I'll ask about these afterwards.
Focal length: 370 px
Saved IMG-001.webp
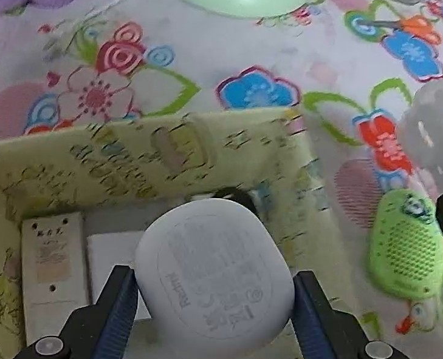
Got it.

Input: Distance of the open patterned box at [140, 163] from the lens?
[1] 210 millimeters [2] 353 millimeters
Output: [1]
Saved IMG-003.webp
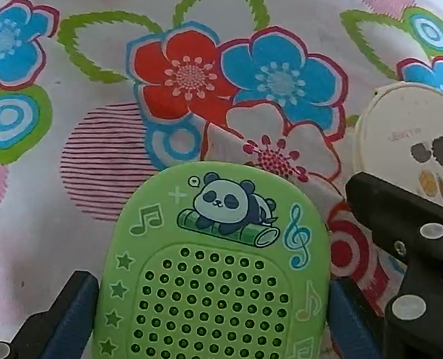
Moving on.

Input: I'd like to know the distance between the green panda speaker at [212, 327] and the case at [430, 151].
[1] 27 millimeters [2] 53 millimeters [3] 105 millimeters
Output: [3]
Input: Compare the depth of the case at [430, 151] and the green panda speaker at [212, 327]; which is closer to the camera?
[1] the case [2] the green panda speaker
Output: [2]
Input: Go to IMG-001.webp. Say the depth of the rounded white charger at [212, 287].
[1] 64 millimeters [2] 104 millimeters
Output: [2]
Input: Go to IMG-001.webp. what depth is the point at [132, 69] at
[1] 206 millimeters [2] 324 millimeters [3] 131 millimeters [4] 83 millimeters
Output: [2]
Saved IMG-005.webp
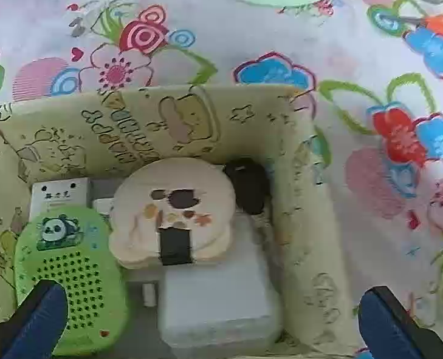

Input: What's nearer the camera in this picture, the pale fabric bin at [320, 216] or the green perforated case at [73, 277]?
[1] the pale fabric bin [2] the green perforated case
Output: [1]
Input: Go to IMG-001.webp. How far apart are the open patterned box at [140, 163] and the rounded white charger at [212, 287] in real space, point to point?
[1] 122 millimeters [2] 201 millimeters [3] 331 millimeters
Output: [1]
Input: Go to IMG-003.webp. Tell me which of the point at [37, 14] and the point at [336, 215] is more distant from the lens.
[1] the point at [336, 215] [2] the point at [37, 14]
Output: [2]
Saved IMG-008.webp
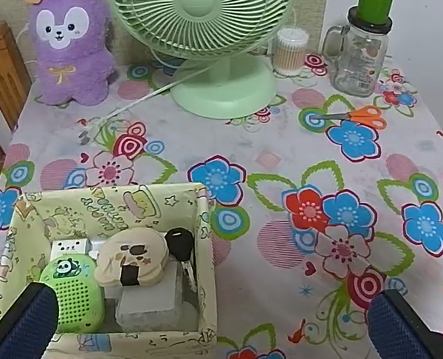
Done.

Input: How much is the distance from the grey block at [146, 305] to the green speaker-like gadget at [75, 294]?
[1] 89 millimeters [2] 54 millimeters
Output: [1]
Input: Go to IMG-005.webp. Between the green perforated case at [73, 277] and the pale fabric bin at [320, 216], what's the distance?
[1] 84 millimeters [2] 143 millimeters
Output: [2]
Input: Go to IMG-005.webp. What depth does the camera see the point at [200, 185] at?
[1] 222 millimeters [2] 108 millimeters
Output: [1]
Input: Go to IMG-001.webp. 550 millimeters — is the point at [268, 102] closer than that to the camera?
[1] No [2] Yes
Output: [2]
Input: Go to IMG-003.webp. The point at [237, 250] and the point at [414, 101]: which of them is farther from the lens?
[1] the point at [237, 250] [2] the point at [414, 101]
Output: [2]
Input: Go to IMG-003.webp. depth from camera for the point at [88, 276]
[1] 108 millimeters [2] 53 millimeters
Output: [1]
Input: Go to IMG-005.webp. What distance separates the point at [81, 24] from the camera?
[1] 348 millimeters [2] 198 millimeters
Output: [1]
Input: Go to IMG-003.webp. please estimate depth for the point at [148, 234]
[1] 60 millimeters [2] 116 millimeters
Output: [2]
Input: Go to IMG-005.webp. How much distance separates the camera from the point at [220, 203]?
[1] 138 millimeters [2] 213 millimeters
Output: [2]
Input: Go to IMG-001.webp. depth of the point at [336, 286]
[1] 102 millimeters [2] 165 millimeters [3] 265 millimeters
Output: [2]
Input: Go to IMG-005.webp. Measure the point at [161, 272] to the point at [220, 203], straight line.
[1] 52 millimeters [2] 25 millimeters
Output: [1]
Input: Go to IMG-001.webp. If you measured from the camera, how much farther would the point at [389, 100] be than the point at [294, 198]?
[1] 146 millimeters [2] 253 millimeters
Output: [1]
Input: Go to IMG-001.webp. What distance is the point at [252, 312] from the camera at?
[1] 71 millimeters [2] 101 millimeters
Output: [2]
